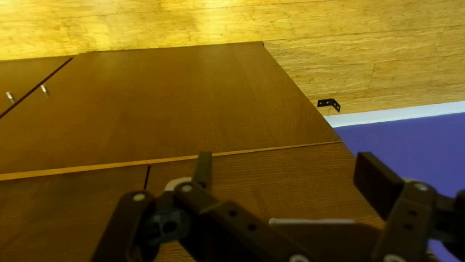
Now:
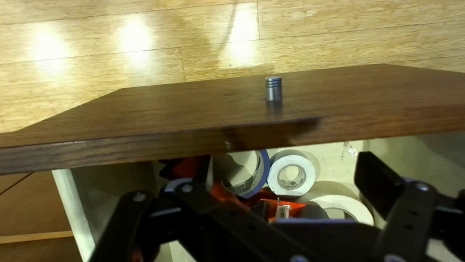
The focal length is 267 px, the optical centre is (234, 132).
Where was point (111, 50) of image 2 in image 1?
out of view
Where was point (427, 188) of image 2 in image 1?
on the gripper
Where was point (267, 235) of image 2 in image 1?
on the gripper
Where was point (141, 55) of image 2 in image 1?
out of view
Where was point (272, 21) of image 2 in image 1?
out of view
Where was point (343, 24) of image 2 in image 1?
out of view
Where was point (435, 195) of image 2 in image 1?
on the gripper
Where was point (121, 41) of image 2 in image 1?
out of view
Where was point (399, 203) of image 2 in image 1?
on the gripper
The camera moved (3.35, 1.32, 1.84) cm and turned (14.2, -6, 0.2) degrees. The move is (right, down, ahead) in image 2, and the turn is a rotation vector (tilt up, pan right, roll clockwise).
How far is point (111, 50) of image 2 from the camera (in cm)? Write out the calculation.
Same point in image 1: out of view, so can't triangulate
Depth by eye ≈ 105.1 cm
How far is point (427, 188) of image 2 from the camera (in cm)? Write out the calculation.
Same point in image 1: it moves with the camera, so can't triangulate
Depth by eye ≈ 11.4 cm
